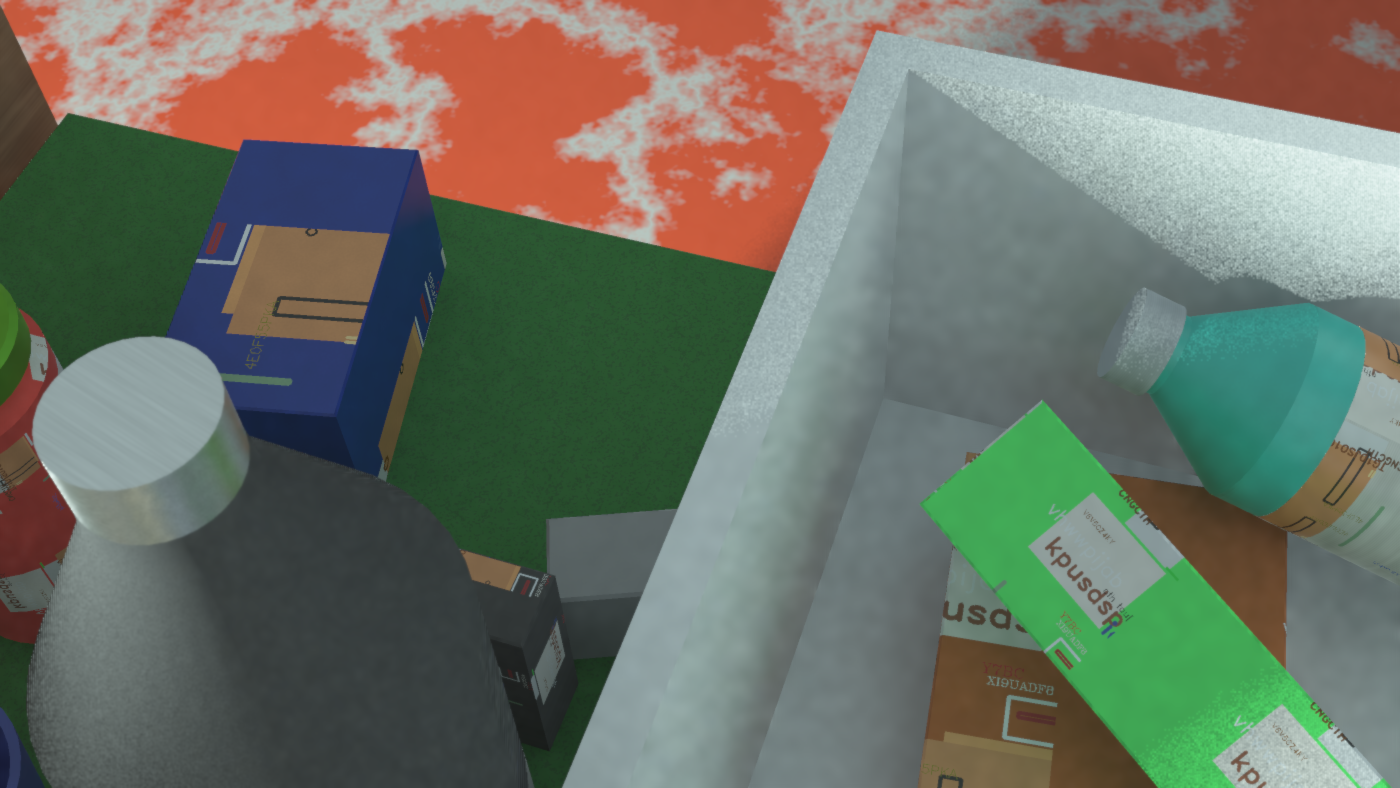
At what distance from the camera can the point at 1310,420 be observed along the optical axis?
1.570 ft

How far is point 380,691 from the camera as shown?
30.5cm

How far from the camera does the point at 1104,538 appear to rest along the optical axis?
45.4 cm

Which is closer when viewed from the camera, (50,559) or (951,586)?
(951,586)

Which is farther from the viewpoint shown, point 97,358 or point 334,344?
point 334,344

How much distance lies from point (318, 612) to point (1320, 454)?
0.306 meters

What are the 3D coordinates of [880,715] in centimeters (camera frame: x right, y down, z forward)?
(6.0, 10.7, 56.5)

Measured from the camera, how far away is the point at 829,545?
0.598 m

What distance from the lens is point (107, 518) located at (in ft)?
0.870

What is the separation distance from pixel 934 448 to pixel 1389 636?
6.63 inches

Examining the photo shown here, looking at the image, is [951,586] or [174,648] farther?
[951,586]

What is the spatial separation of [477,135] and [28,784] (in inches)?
49.67

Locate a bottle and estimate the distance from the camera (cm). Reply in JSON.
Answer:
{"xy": [1277, 415], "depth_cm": 48.0}

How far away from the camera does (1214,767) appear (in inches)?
17.09

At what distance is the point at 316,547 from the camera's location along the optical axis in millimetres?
295

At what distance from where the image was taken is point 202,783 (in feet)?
0.971

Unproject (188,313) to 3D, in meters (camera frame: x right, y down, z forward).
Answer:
(-0.181, -0.028, 0.598)

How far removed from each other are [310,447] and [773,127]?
1.149m
